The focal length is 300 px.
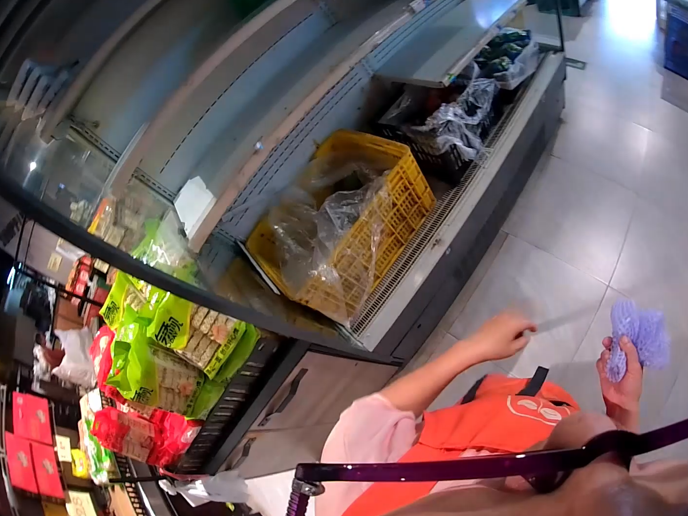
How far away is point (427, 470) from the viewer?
7.49 inches

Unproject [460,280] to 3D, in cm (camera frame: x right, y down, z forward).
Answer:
(55.6, 11.1, 135.6)

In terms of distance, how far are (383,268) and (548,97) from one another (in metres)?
1.316

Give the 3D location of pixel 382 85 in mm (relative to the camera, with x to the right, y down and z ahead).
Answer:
(150, -759, 1153)

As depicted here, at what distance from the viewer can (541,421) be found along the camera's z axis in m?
0.230

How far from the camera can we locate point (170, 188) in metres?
0.894

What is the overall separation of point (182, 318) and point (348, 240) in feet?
1.672

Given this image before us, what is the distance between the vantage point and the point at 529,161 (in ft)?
4.393

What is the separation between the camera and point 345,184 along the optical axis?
1123 millimetres

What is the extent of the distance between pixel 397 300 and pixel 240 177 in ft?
2.160

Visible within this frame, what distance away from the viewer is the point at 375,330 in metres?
1.031

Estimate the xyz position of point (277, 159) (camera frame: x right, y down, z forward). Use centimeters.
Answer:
(-25.9, -37.3, 108.4)

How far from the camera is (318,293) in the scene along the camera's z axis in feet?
3.005

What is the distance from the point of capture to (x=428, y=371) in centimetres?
42.2

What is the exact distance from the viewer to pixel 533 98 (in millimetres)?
1059

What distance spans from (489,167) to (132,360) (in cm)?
135.0

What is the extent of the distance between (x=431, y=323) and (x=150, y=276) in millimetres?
1212
